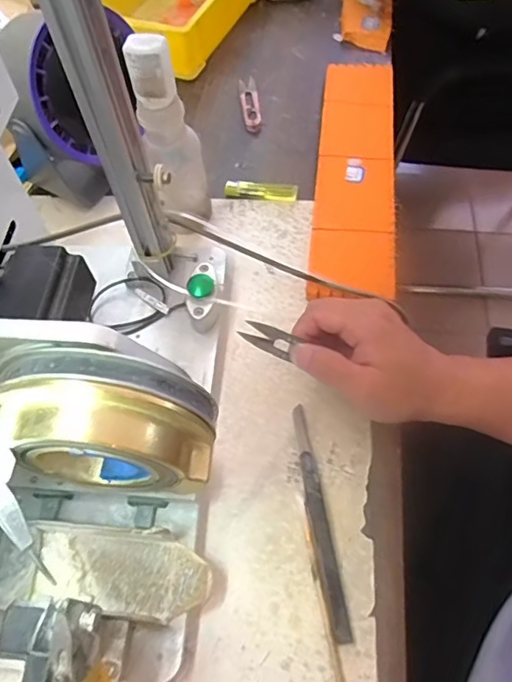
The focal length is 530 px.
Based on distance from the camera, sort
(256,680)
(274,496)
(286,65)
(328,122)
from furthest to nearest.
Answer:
1. (286,65)
2. (328,122)
3. (274,496)
4. (256,680)

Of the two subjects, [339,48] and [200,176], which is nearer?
[200,176]

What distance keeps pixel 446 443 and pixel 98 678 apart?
32.7cm

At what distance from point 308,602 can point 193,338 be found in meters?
0.221

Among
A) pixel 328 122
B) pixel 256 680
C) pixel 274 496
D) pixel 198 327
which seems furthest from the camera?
pixel 328 122

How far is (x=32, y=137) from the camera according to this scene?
481mm

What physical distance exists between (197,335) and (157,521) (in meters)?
0.156

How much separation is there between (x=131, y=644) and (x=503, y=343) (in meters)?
0.363

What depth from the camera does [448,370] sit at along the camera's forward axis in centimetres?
41.2

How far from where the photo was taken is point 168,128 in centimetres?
45.1

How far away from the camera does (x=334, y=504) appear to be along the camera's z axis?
414 millimetres

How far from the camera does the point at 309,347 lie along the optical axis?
406 millimetres

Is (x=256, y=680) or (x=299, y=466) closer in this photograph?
(x=256, y=680)

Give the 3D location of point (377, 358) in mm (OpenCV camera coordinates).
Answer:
(88, 12, 390)

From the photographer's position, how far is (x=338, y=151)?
573 mm

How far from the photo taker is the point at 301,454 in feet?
1.413

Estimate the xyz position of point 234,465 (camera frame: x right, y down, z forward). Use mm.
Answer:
(-18, 98, 430)

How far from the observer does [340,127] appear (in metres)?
0.593

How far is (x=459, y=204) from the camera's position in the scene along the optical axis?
141.4 centimetres

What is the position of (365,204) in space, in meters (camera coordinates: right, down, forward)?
(0.112, -0.141, 0.541)

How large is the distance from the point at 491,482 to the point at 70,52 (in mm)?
462

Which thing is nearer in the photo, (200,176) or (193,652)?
(193,652)

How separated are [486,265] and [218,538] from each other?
113.5 cm
